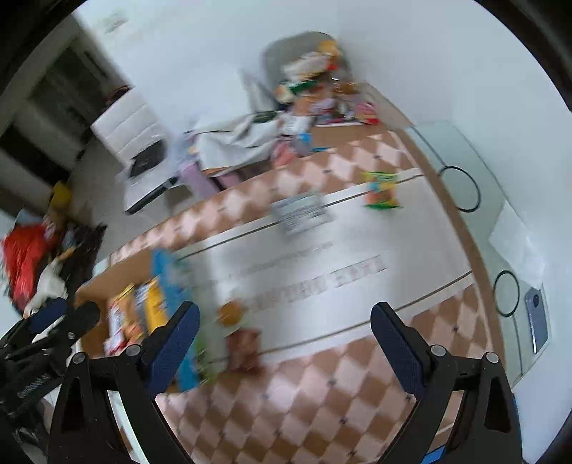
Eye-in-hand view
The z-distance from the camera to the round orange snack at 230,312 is 36 centimetres.
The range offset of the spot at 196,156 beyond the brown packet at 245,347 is 52 centimetres.
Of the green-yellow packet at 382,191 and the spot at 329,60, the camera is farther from the spot at 329,60.
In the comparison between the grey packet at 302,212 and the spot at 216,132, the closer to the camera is the grey packet at 302,212.
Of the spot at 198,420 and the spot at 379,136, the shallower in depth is the spot at 198,420.
